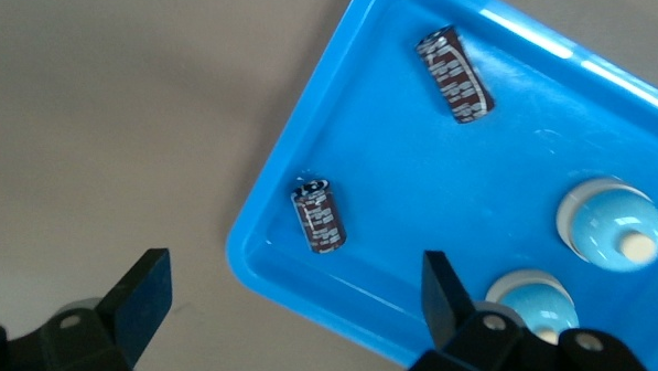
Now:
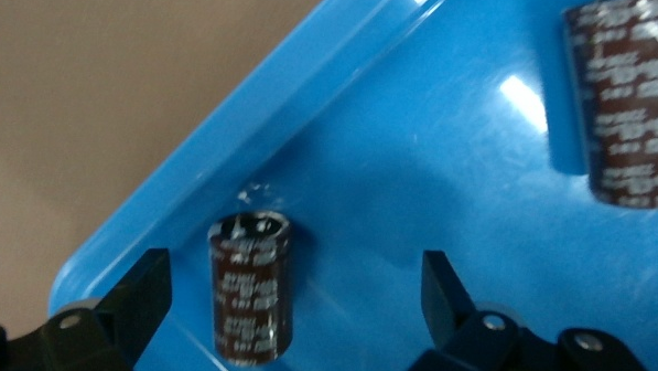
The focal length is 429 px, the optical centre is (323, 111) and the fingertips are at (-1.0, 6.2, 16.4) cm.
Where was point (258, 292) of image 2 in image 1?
[323, 214]
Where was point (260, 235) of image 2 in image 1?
[316, 190]
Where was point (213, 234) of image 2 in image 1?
[294, 197]
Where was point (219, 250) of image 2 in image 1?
[299, 202]
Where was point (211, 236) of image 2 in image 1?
[293, 198]
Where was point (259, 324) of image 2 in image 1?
[329, 229]
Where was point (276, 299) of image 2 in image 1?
[332, 216]
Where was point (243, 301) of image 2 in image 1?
[318, 221]
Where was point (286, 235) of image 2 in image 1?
[327, 186]
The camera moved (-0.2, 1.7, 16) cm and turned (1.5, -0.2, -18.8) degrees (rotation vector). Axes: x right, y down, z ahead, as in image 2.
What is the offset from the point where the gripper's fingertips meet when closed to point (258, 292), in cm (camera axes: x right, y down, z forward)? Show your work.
In image 1: (323, 214)
Lens distortion: small
With the camera's turn undone = (323, 214) rotated by (-1.5, 0.2, 18.8) degrees = (289, 220)
Shift in y = 220 - 292 = -72 px
Pixels from centre = 220 - 111 = 109 px
Depth = (focal length × move down - pixels from centre × move ahead) / shift = (429 × 1.7 - 109 × 16) / (-72) = (729.3 - 1744) / (-72) = -1014.7 / (-72) = 14.1 cm
Right of the camera = (x - centre x) × depth / focal length = (258 - 323) × 14.1 / 429 = -2.1 cm
Down from the camera = (y - centre y) × depth / focal length = (292 - 111) × 14.1 / 429 = 5.9 cm
From the fingertips = (right, down, depth) - fingertips = (-2.1, 5.9, 14.1) - (-1.0, 6.2, 16.4) = (-1.1, -0.3, -2.3) cm
Between the fingers? yes
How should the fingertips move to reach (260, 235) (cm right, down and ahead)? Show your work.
In image 1: (316, 190)
Lens distortion: small
With the camera's turn undone = (316, 190) rotated by (-1.5, 0.2, 18.8) degrees = (290, 195)
Shift in y = 195 - 235 = -40 px
Pixels from centre = 195 - 111 = 84 px
Depth = (focal length × move down - pixels from centre × move ahead) / shift = (429 × 1.7 - 84 × 16) / (-40) = (729.3 - 1344) / (-40) = -614.7 / (-40) = 15.4 cm
Right of the camera = (x - centre x) × depth / focal length = (260 - 323) × 15.4 / 429 = -2.3 cm
Down from the camera = (y - centre y) × depth / focal length = (235 - 111) × 15.4 / 429 = 4.5 cm
From the fingertips = (right, down, depth) - fingertips = (-2.3, 4.5, 15.4) - (-1.0, 6.2, 16.4) = (-1.3, -1.7, -1.0) cm
Between the fingers? no
